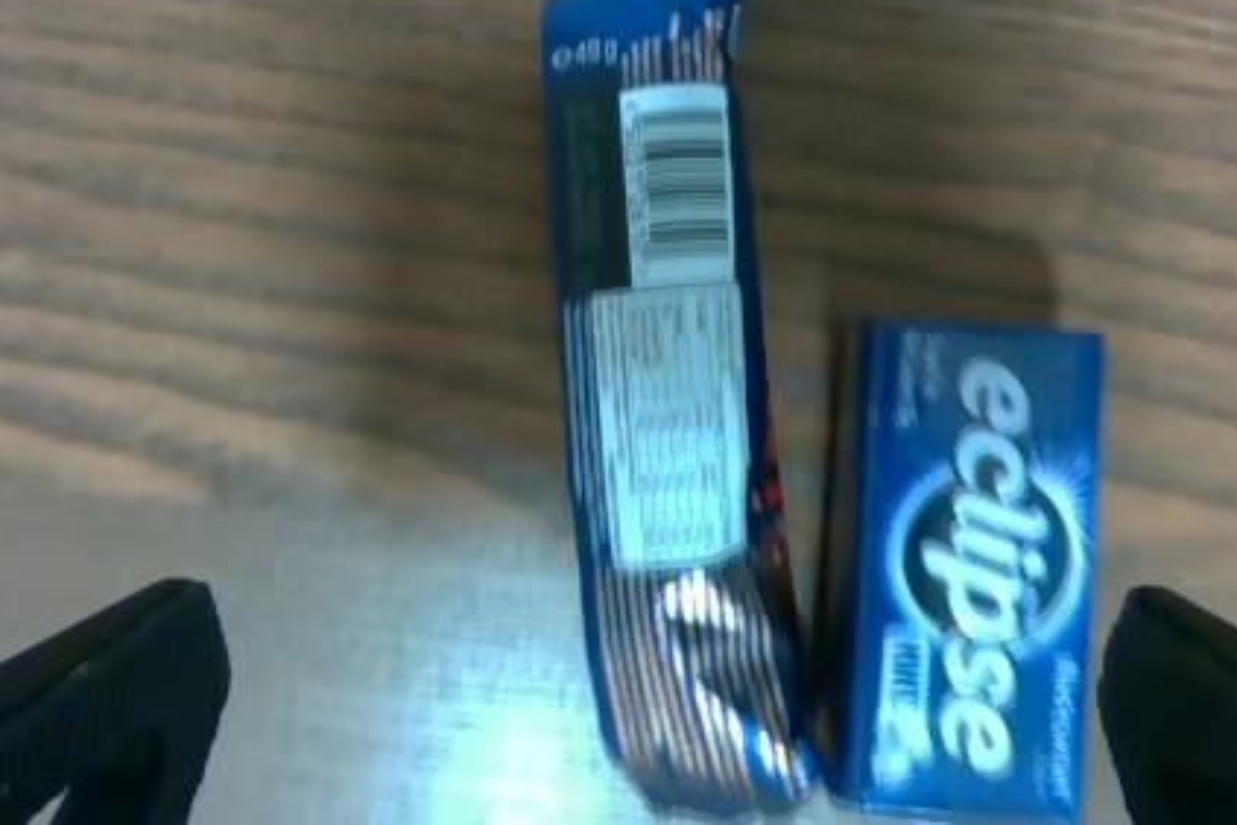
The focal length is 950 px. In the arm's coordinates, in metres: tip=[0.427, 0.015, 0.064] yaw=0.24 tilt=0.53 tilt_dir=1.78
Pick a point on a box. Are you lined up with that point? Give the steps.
Box: at (963, 522)
Where the gripper would land: (642, 550)
Offset right in the picture ≈ 0.049 m
Offset up in the picture ≈ 0.003 m
Picture right, in the arm's axes = (cos(yaw), sin(yaw)) = (cos(0.24), sin(0.24)) = (0.971, 0.238)
Picture up, in the arm's axes = (-sin(yaw), cos(yaw)) = (-0.238, 0.971)
Move = offset right · picture right + offset up · picture up = 0.049 · (0.971, 0.238) + 0.003 · (-0.238, 0.971) = (0.047, 0.015) m
New position = tip + move = (0.427, 0.015) + (0.047, 0.015) = (0.474, 0.030) m
Distance to move = √(0.047² + 0.015²) = 0.049 m
Lined up (within 0.02 m)? 0.049 ≥ 0.02, so no
